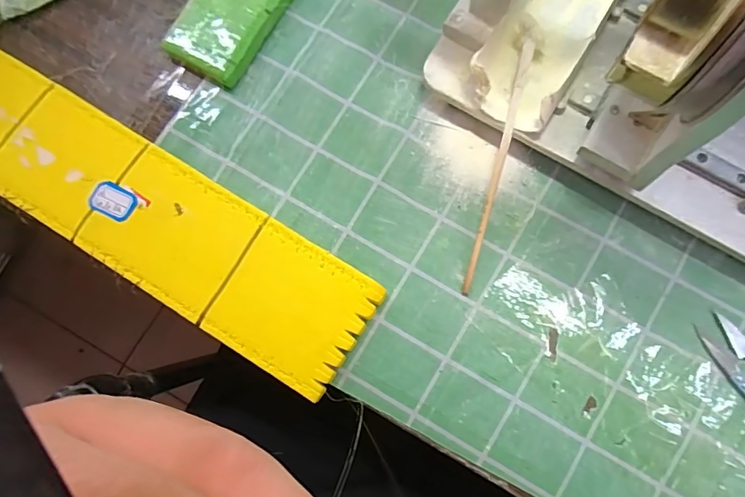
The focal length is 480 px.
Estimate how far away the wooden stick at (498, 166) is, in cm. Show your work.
Opposite edges: (531, 38), (466, 296)
Real span ≈ 16.3 cm
Apparent span = sqrt((531 - 466)^2 + (296 - 38)^2) = 266 px
Depth = focal length * real span / apparent span = 480 * 16.3 / 266 = 29.4 cm
